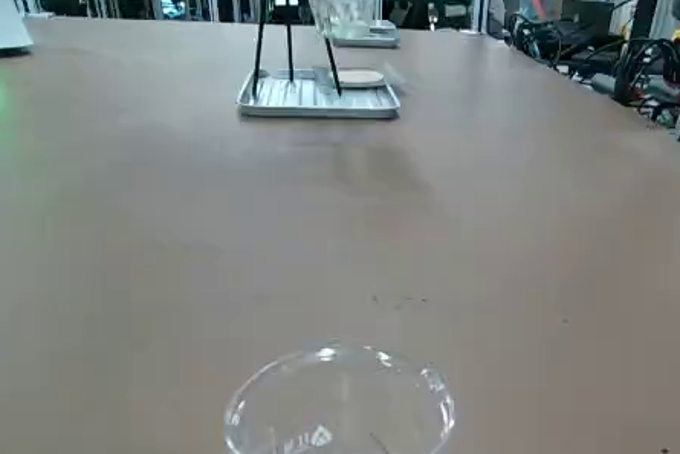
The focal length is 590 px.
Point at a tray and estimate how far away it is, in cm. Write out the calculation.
Location: (352, 103)
Opposite edges: (240, 92), (395, 95)
Apparent size = sqrt((395 - 240)**2 + (95 - 92)**2) = 155 px
Real size ~ 20.1 cm
Distance from the camera = focal length * real size / apparent size = 590 * 20.1 / 155 = 76.5 cm
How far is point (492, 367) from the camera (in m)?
0.295
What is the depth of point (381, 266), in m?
0.382
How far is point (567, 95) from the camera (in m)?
0.942
